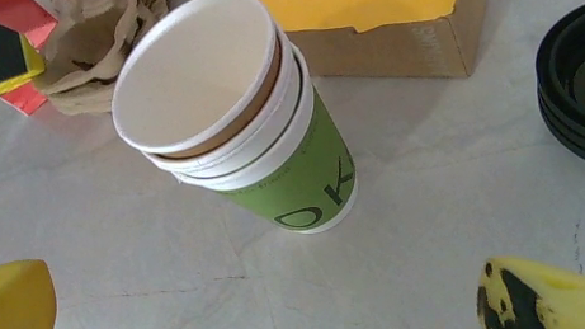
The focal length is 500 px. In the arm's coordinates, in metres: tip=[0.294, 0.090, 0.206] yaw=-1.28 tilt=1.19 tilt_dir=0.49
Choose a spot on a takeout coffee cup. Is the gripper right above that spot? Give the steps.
Takeout coffee cup: at (301, 159)
Where the gripper would land: below the picture
Gap right in the picture ≈ -0.034 m
Gap up in the picture ≈ 0.098 m
Picture right, in the arm's axes = (cos(yaw), sin(yaw)) = (cos(-1.28), sin(-1.28)) = (0.287, -0.958)
Picture up, in the arm's axes = (-sin(yaw), cos(yaw)) = (0.958, 0.287)
Move = gap right × picture right + gap up × picture up = -0.034 × (0.287, -0.958) + 0.098 × (0.958, 0.287) = (0.084, 0.061) m
Target = tip + move = (0.294, 0.090) + (0.084, 0.061) = (0.378, 0.151) m
Distance to move = √(0.084² + 0.061²) = 0.104 m
Lined up (within 0.02 m)? 0.104 ≥ 0.02, so no
